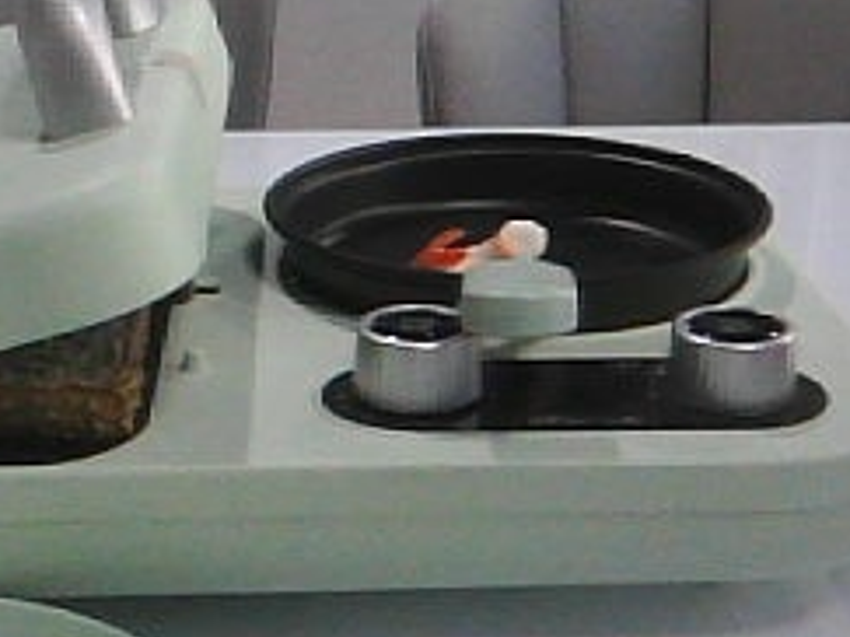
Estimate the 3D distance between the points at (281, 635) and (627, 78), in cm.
102.2
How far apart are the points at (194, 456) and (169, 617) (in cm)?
6.7
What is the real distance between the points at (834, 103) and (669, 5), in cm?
15.5
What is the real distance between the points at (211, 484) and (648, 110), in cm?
106.6
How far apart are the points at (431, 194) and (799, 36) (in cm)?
85.7
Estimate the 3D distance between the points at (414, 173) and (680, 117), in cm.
84.6
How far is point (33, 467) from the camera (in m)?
0.42
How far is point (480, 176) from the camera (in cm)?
63.9
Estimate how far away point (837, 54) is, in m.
1.38
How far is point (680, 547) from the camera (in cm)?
43.2
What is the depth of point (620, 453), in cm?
43.0
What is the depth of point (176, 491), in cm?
42.4
